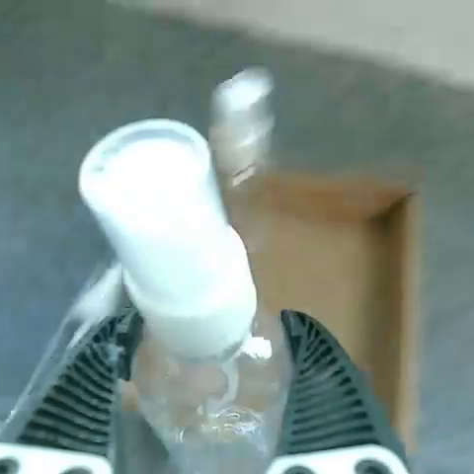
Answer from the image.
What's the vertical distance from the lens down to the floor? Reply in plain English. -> It's 28.8 cm up.
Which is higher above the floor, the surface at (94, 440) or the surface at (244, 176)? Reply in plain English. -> The surface at (94, 440) is higher.
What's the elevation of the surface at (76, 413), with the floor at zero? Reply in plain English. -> Its height is 19.6 cm.
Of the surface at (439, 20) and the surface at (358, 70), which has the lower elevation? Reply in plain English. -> The surface at (358, 70) is lower.
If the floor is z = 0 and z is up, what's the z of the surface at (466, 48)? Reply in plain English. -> It's 3.1 cm up.
